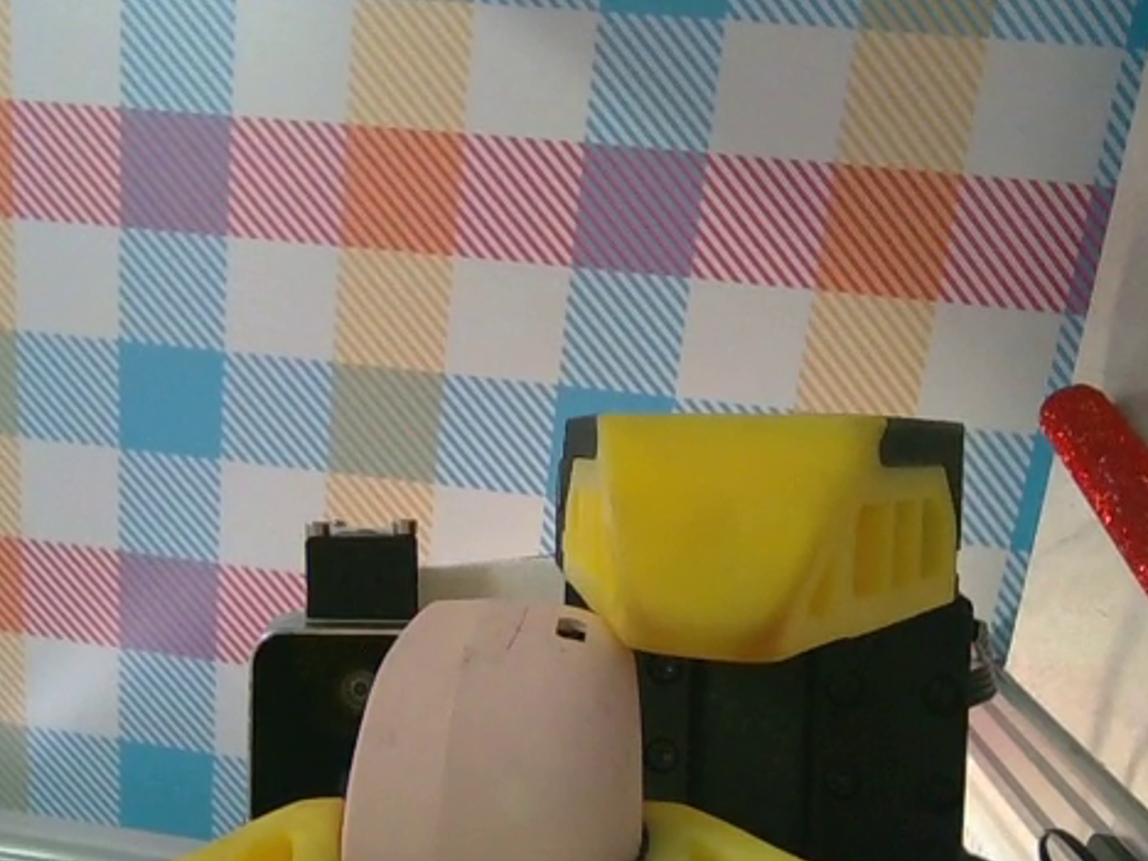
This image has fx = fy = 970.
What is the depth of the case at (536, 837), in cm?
8.4
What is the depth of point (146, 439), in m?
0.783
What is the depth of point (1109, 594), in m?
0.560
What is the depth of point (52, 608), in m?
0.830
